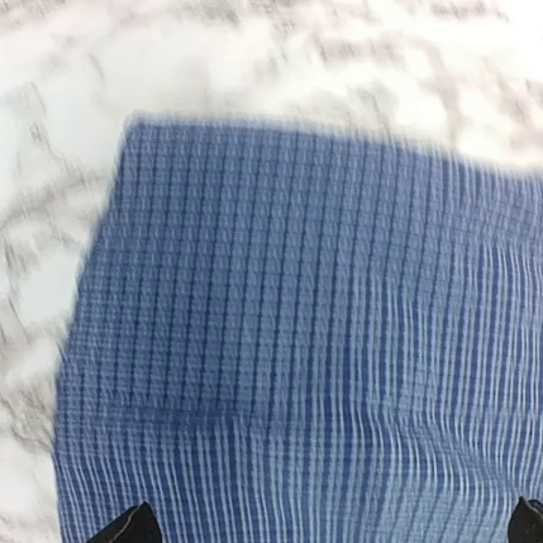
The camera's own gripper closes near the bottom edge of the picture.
How far forward is the cloth at (343, 344), measured from the fingertips along where the gripper points? A rough figure will do. Use a full sentence.
The forward distance from the fingertips along the approach axis to the cloth at (343, 344) is 129 mm.
how far sideways is the cloth at (343, 344) from the tool tip
A rough figure will do. Use a full sentence.
Centering the tool tip on the cloth at (343, 344) calls for a sideways translation of 5 mm right.
